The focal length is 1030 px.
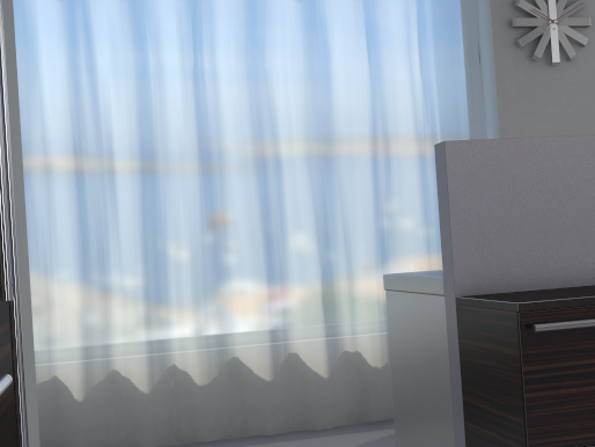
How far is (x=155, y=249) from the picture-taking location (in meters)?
5.69

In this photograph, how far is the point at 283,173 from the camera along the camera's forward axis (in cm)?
585

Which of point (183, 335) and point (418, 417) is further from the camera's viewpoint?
point (183, 335)

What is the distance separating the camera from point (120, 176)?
5.67 metres

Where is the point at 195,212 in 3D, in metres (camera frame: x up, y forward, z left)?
(0.06, 5.70, 0.55)

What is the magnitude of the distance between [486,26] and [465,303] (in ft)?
11.8

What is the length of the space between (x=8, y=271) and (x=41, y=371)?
156 inches

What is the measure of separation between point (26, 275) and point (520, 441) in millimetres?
1706

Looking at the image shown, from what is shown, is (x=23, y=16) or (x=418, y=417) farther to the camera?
(x=23, y=16)

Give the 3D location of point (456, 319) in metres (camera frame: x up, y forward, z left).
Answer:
(-0.27, 2.89, -0.45)

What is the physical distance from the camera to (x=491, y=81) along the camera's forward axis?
6040 mm

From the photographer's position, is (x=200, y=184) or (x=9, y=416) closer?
(x=9, y=416)

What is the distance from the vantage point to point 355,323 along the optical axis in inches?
231

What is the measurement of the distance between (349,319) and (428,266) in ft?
1.81

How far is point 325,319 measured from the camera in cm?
577

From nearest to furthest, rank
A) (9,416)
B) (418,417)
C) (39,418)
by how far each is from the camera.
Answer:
(9,416) → (418,417) → (39,418)

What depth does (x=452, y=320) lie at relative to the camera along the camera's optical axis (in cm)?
293

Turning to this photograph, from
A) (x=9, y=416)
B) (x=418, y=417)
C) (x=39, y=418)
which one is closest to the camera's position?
(x=9, y=416)

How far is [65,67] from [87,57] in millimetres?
137

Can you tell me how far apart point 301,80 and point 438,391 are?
3.02m

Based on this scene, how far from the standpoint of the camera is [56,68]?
5.62 m

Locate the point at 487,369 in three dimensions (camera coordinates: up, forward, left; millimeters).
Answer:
(-385, 2662, -499)

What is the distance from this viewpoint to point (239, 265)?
578cm
